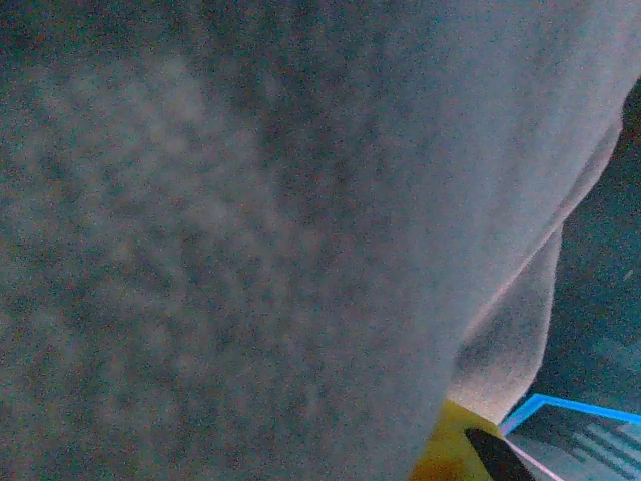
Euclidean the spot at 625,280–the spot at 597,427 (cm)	28.2
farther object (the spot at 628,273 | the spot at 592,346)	spot at 592,346
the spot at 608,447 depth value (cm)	53.0
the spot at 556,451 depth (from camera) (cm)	61.9
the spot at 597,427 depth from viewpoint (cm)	51.6
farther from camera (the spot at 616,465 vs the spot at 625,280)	spot at 616,465
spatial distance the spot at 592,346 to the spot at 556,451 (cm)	29.9
